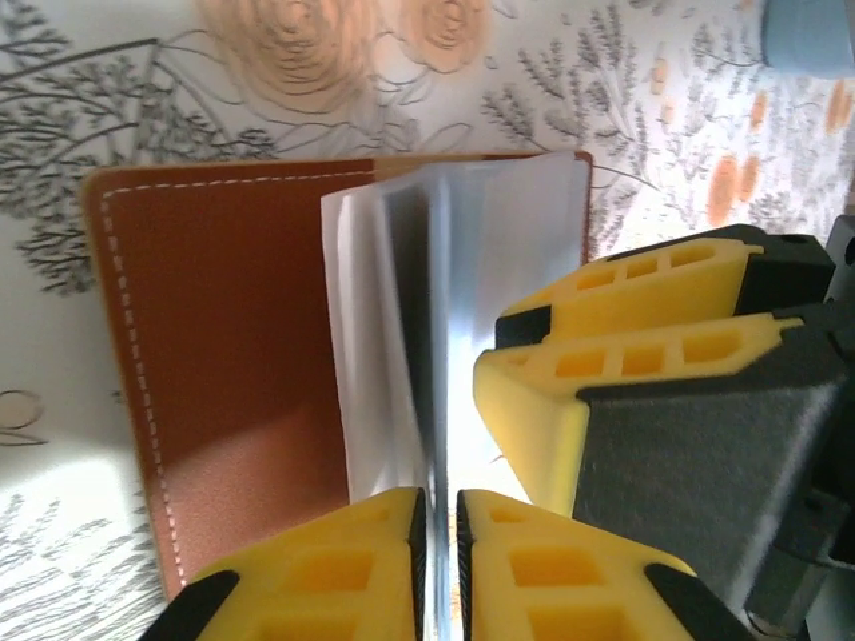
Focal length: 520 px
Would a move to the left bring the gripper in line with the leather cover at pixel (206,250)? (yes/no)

yes

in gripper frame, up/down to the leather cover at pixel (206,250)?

4.1 centimetres up

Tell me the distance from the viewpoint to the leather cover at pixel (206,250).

9.9 centimetres

